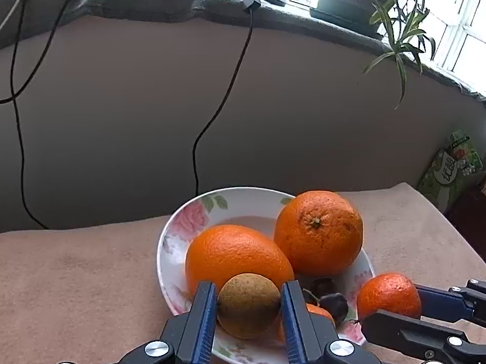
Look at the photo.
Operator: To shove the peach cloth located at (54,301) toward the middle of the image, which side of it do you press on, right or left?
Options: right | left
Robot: left
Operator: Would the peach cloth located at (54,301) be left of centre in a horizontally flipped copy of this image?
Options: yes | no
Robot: no
